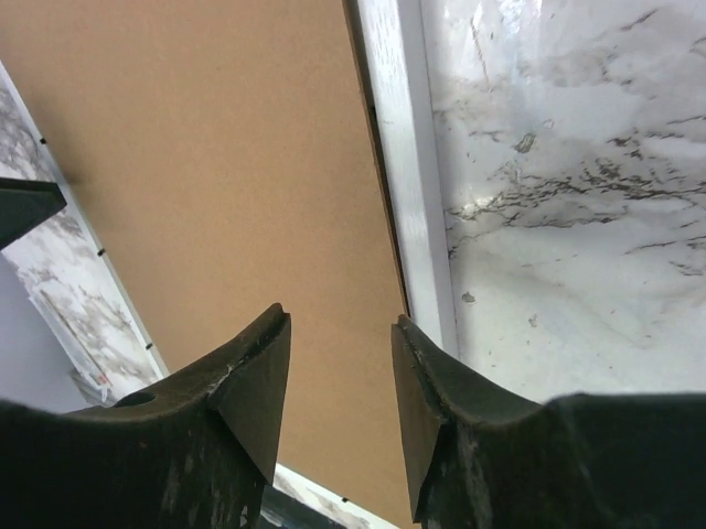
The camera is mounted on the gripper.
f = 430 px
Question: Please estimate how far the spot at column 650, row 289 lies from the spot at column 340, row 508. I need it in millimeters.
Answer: roughly 331mm

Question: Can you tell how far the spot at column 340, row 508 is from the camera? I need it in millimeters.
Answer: roughly 380mm

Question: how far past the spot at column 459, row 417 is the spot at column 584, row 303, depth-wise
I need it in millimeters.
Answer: roughly 100mm

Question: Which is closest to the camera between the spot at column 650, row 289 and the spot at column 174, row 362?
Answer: the spot at column 650, row 289

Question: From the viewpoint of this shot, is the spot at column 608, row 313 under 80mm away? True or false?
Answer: false

